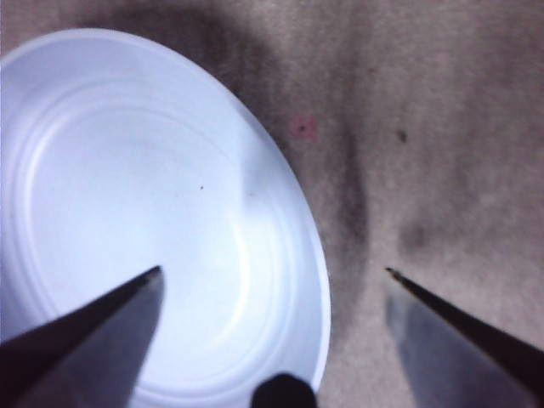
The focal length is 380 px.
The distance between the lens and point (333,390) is 176mm.
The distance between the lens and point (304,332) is 158mm.
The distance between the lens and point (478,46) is 126mm.
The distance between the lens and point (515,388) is 72mm.
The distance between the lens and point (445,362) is 95mm.
